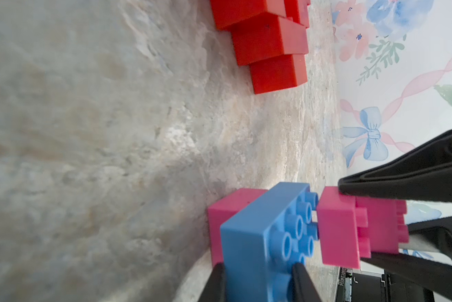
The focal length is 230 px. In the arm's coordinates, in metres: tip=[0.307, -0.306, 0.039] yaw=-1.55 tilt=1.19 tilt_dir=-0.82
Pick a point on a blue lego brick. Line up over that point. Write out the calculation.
Blue lego brick: pixel (269, 233)
Going straight down, the gripper lands at: (213, 263)
Error right in the image ≈ -0.013 m (measured in the arm's xy plane; from this camera angle, the point appears right of the landing spot)
Error up in the image ≈ 0.016 m
Image right, in the arm's axes = (cos(yaw), sin(yaw)) = (cos(-1.55), sin(-1.55)) = (0.021, -1.000)
Image up, in the arm's axes = (-sin(yaw), cos(yaw)) = (1.000, 0.021)
Move = error right × image right + error up × image up = -0.013 × (0.021, -1.000) + 0.016 × (1.000, 0.021) = (0.016, 0.013) m
Goal = tip + move = (0.307, -0.306) + (0.016, 0.013) = (0.323, -0.293) m
Length of the move = √(0.016² + 0.013²) = 0.021 m
Lined up to begin with (within 0.02 m)? 0.021 ≥ 0.02, so no
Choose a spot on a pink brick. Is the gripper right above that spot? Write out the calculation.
Pink brick: pixel (230, 204)
Going straight down, the gripper lands at: (213, 263)
Error right in the image ≈ 0.005 m
Error up in the image ≈ 0.024 m
Image right, in the arm's axes = (cos(yaw), sin(yaw)) = (cos(-1.55), sin(-1.55)) = (0.021, -1.000)
Image up, in the arm's axes = (-sin(yaw), cos(yaw)) = (1.000, 0.021)
Move = error right × image right + error up × image up = 0.005 × (0.021, -1.000) + 0.024 × (1.000, 0.021) = (0.024, -0.004) m
Goal = tip + move = (0.307, -0.306) + (0.024, -0.004) = (0.331, -0.310) m
Length of the move = √(0.024² + (-0.004)²) = 0.024 m
Lined up (within 0.02 m)? 0.024 ≥ 0.02, so no
